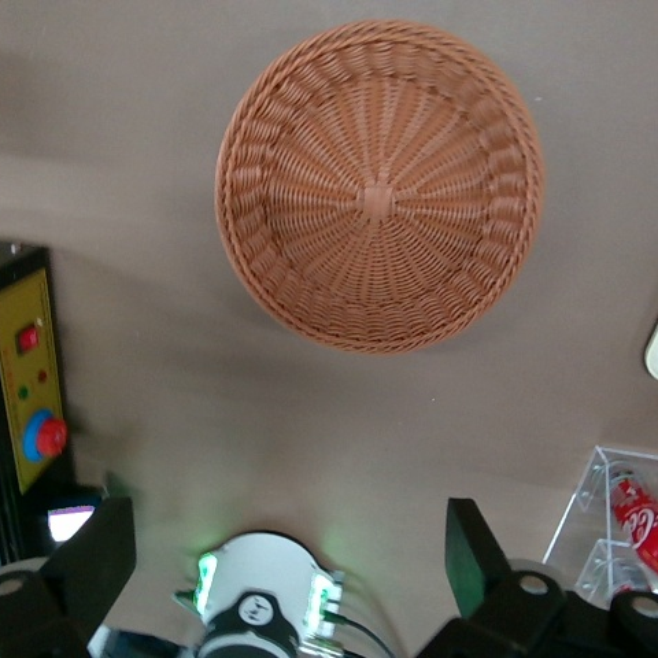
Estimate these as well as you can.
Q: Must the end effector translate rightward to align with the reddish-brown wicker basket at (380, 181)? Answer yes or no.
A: yes
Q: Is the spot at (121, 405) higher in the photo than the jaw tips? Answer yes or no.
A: yes
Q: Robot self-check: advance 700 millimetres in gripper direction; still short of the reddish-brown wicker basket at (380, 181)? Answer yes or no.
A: no
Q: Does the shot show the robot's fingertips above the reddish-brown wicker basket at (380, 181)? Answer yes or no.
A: no
